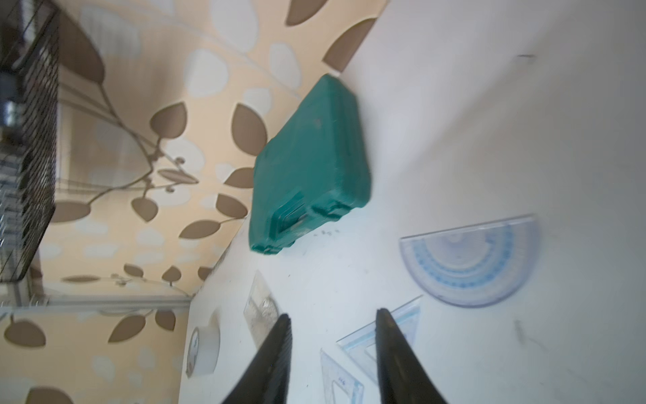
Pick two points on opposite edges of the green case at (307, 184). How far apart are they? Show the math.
Physical size ≈ 25.6 cm
Edges: (254, 250), (359, 121)
Size in the image = √((359 - 254)² + (250 - 121)²) = 166 px
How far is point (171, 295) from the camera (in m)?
0.830
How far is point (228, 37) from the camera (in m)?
0.355
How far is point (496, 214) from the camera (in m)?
0.174
